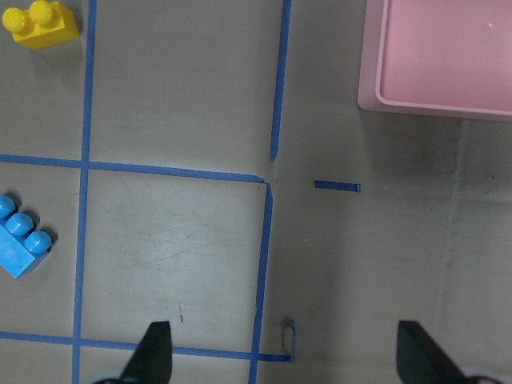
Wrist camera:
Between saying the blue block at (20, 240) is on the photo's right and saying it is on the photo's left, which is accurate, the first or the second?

The second

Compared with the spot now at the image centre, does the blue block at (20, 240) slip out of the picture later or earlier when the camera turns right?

Earlier

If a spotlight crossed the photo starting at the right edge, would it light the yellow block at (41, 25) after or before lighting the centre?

After

